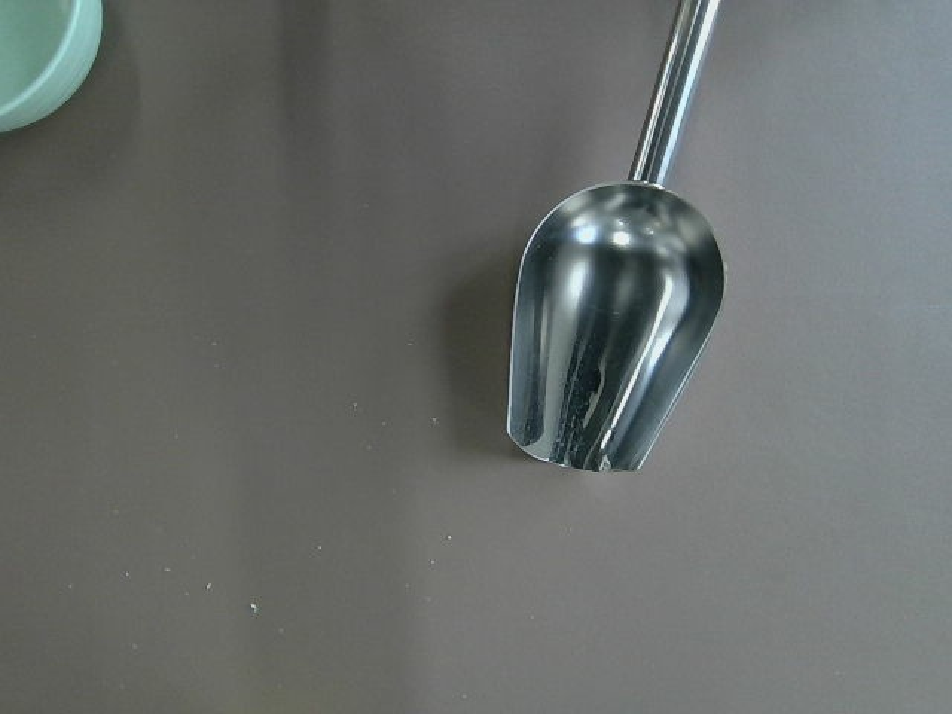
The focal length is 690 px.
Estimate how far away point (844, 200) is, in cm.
36.2
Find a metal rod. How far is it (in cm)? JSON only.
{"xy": [652, 137], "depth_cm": 32.1}
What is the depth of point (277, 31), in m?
0.368
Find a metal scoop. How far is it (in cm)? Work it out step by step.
Position in the image: (619, 289)
Edges: (542, 224), (714, 241)
Size in the image = sqrt((714 - 542)^2 + (241 - 224)^2) = 173 px
Physical size: about 8.0 cm
Distance = focal length * physical size / size in the image = 690 * 8.0 / 173 = 31.9 cm
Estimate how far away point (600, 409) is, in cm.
34.7
